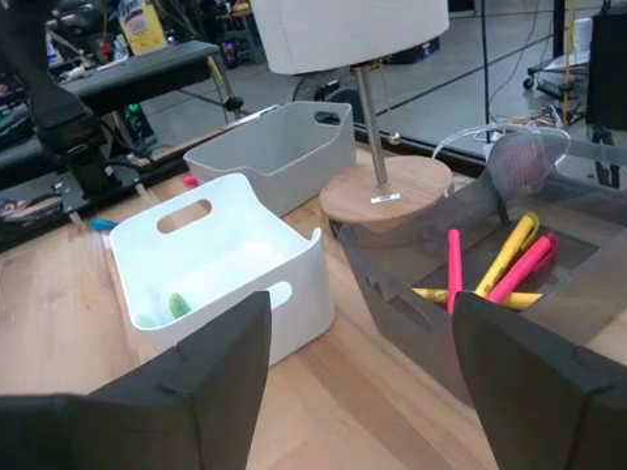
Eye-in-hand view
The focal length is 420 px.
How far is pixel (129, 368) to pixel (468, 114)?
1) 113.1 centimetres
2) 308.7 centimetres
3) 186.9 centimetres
2)
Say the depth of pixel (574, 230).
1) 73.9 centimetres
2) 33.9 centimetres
2)
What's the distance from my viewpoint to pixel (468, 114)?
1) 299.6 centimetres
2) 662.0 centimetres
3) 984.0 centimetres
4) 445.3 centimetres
1)
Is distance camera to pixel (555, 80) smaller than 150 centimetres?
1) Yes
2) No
2)
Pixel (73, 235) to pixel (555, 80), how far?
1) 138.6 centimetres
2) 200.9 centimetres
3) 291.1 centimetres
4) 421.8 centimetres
3)
